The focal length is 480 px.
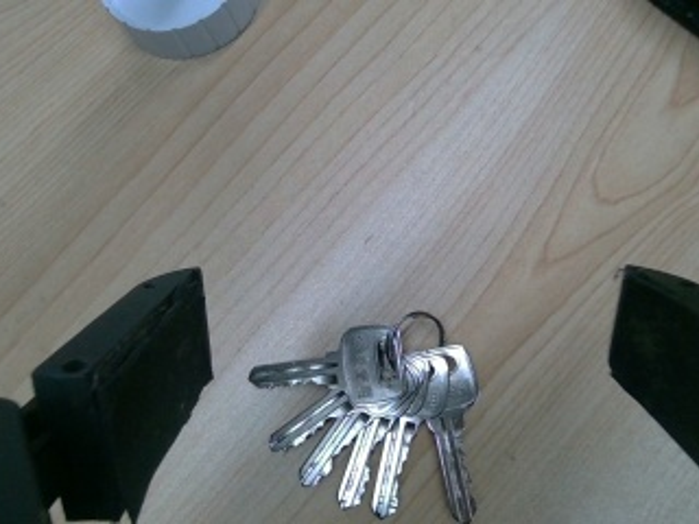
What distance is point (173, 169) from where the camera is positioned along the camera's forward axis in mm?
172

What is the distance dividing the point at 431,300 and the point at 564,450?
0.060m

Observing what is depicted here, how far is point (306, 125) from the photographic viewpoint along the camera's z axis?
0.554 ft

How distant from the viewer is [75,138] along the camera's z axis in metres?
0.179

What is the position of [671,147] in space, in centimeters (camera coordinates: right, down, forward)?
(10.6, -3.8, 15.3)

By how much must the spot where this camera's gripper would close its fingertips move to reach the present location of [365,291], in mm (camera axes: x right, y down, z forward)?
(-6, 2, 43)

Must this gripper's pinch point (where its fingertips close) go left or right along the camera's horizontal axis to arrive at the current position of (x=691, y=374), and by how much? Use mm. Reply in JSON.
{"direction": "right", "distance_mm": 44}

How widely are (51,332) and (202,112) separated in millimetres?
94

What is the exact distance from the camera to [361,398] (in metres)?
0.144

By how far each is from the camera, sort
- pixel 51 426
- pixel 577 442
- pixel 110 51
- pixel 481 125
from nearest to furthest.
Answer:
pixel 51 426
pixel 577 442
pixel 481 125
pixel 110 51

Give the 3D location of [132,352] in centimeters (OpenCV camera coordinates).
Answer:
(-3.2, 1.3, 7.0)

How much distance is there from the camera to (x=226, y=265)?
163 millimetres

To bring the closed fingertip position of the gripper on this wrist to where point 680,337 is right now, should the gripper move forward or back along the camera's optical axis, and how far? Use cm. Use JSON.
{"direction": "back", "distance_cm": 3.6}

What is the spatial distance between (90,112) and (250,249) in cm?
8.5

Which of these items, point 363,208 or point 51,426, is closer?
point 51,426

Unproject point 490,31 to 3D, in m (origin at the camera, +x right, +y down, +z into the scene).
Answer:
(0.050, -0.082, 0.168)

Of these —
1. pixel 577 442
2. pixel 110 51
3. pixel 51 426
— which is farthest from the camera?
pixel 110 51

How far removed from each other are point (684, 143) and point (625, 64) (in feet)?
0.110

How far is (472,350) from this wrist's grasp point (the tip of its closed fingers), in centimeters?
4.9

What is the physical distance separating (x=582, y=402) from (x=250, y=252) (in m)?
0.116

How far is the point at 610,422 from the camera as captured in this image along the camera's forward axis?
14.0 centimetres

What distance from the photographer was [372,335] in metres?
0.144

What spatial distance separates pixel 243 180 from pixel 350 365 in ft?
0.246

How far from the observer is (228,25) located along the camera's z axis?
0.173 metres

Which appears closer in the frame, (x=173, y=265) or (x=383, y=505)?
(x=383, y=505)

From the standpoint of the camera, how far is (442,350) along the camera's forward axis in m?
0.146
